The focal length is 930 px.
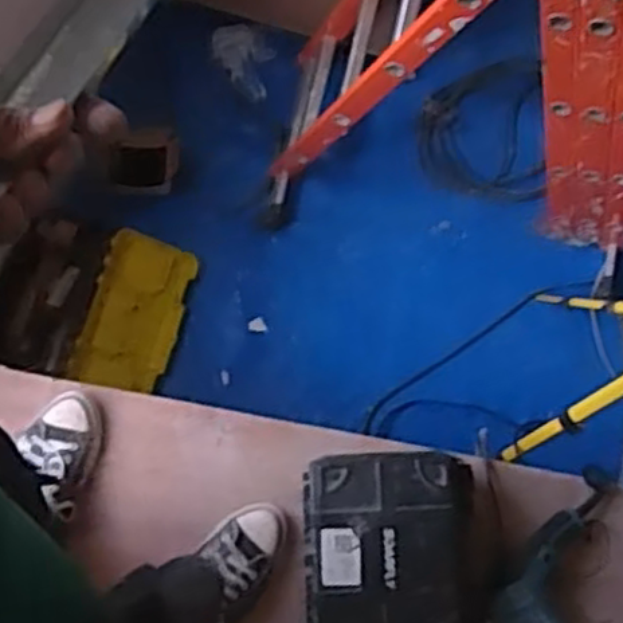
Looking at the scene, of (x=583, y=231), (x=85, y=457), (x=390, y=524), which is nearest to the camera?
(x=390, y=524)

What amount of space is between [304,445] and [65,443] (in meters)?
0.345

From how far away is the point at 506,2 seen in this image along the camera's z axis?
208.7 centimetres

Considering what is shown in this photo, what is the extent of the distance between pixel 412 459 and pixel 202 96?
49.33 inches

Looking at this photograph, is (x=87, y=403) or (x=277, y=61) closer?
(x=87, y=403)

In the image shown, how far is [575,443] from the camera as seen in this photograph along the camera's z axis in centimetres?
203.7

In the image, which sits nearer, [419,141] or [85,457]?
[85,457]

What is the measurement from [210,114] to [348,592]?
132.4 centimetres

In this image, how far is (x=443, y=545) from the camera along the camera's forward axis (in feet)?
3.956

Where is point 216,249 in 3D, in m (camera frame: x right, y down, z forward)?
(-0.216, -0.145, 2.125)

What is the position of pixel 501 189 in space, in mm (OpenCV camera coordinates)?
(443, -284, 2131)

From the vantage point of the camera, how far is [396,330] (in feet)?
6.947

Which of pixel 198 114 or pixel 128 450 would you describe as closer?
pixel 128 450

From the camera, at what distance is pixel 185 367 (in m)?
2.090

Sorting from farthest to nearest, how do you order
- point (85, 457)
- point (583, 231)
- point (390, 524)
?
point (583, 231) > point (85, 457) > point (390, 524)

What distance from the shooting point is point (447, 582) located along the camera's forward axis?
3.917ft

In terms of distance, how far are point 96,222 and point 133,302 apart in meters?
0.215

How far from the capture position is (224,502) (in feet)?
4.398

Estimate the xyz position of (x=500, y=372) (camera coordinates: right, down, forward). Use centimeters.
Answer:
(42.7, 13.7, 208.8)

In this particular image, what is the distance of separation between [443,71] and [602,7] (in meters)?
0.989

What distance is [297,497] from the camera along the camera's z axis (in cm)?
132.6

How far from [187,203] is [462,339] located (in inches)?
27.75

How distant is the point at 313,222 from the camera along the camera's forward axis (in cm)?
219.1
